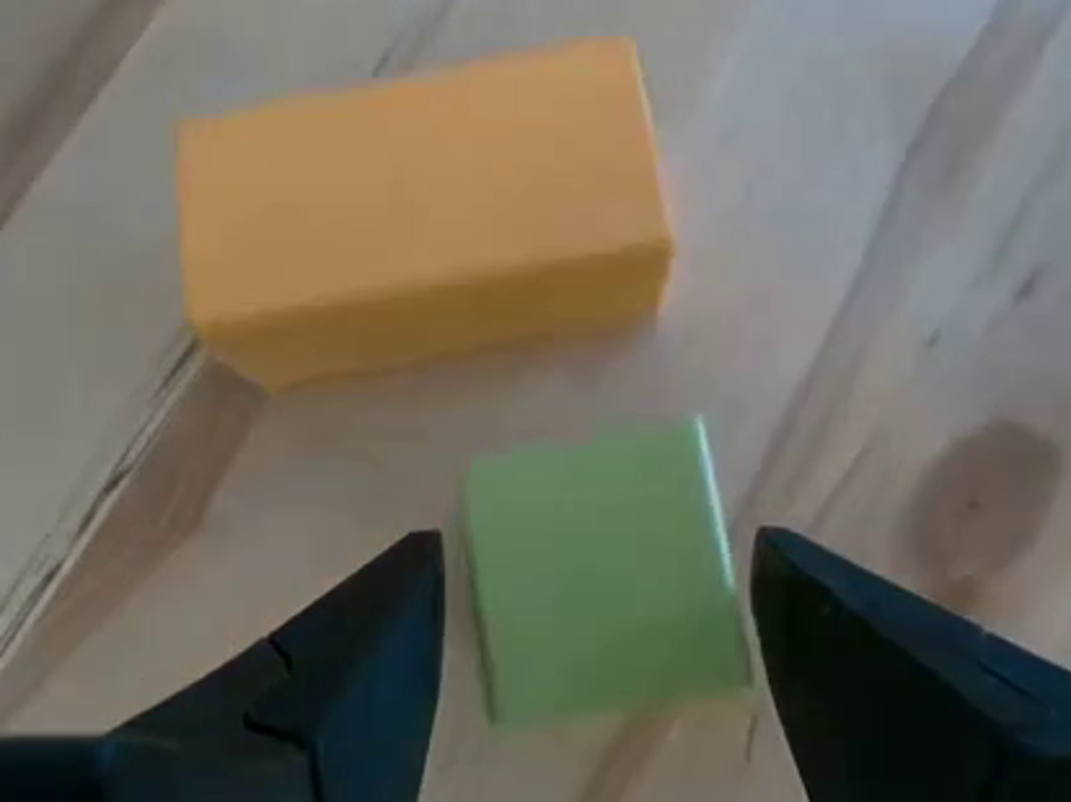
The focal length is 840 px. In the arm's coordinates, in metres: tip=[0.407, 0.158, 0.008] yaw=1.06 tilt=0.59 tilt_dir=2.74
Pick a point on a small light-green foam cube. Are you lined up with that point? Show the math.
Small light-green foam cube: pixel (606, 570)
Where the gripper would land: (609, 565)
Error right in the picture ≈ 0.000 m
Error up in the picture ≈ -0.001 m
Picture right, in the arm's axes = (cos(yaw), sin(yaw)) = (cos(1.06), sin(1.06)) = (0.489, 0.872)
Picture up, in the arm's axes = (-sin(yaw), cos(yaw)) = (-0.872, 0.489)
Move = error right × picture right + error up × picture up = 0.000 × (0.489, 0.872) + (-0.001) × (-0.872, 0.489) = (0.001, 0.000) m
Target = tip + move = (0.407, 0.158) + (0.001, 0.000) = (0.408, 0.158) m
Length of the move = √(0.001² + 0.000²) = 0.001 m
Lined up (within 0.02 m)? 0.001 < 0.02, so yes
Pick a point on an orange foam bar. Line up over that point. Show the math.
Orange foam bar: pixel (428, 205)
Where the gripper would land: (609, 565)
Error right in the picture ≈ -0.022 m
Error up in the picture ≈ 0.043 m
Picture right, in the arm's axes = (cos(yaw), sin(yaw)) = (cos(1.06), sin(1.06)) = (0.489, 0.872)
Picture up, in the arm's axes = (-sin(yaw), cos(yaw)) = (-0.872, 0.489)
Move = error right × picture right + error up × picture up = -0.022 × (0.489, 0.872) + 0.043 × (-0.872, 0.489) = (-0.048, 0.002) m
Target = tip + move = (0.407, 0.158) + (-0.048, 0.002) = (0.359, 0.160) m
Length of the move = √((-0.048)² + 0.002²) = 0.048 m
Already lined up (within 0.02 m)? 0.048 ≥ 0.02, so no
